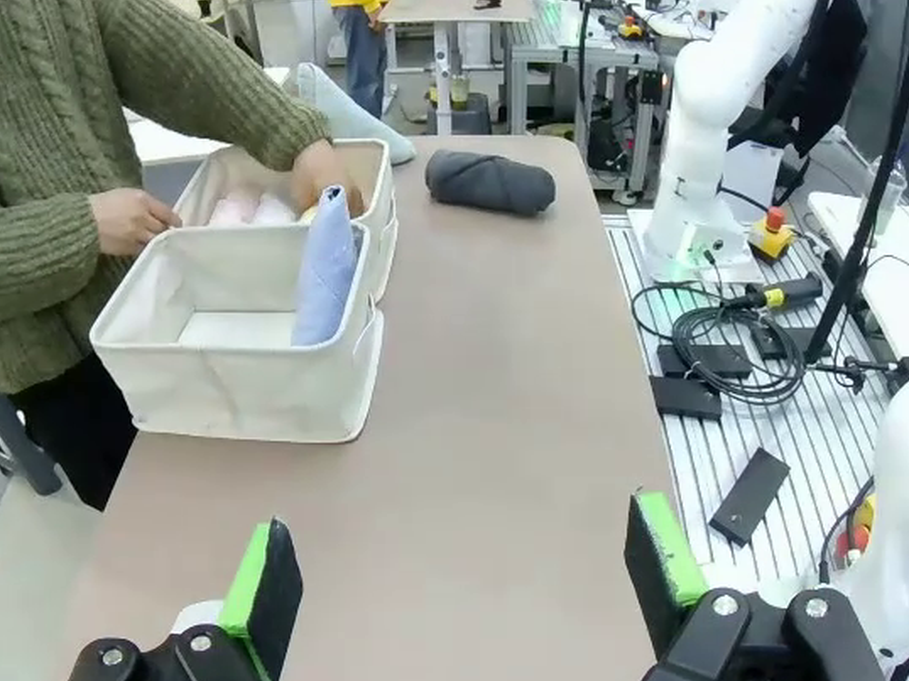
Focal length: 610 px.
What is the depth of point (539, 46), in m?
2.247
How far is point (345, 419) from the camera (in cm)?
62.7
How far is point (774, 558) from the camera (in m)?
0.630
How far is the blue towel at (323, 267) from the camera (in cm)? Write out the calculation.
Physical size ≈ 5.8 cm
Endpoints: (301, 263), (354, 274)
Apparent size = sqrt((354 - 301)^2 + (274 - 263)^2) = 54 px
Depth = focal length * physical size / apparent size = 610 * 5.8 / 54 = 65.5 cm
